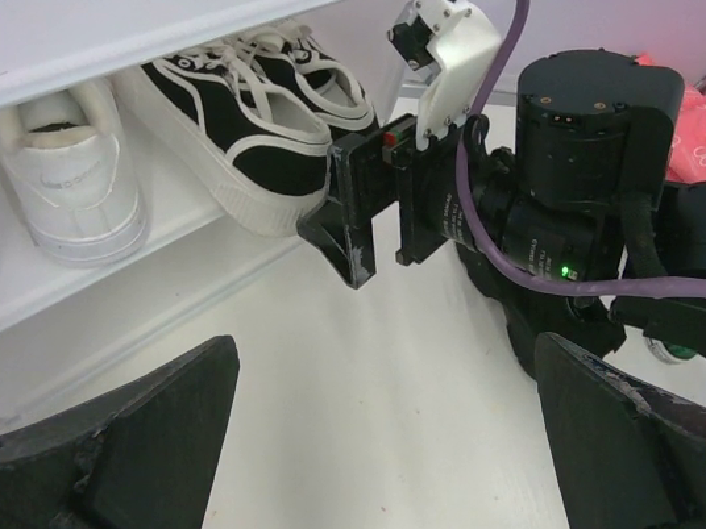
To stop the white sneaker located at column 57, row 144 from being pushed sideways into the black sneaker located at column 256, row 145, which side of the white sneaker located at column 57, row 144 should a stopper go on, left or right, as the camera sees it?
Right
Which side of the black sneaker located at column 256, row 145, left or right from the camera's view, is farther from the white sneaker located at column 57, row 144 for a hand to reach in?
Right
